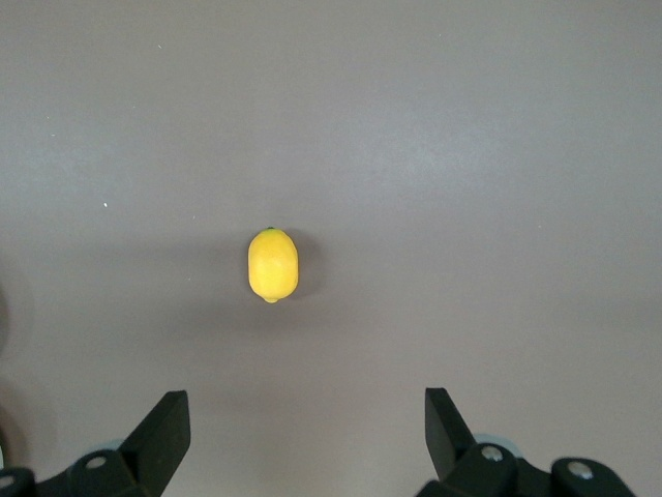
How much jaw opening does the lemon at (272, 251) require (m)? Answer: About 0.057 metres.
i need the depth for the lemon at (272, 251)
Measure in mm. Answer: It's about 463 millimetres away.
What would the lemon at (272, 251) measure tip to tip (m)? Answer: My estimate is 0.090 metres.
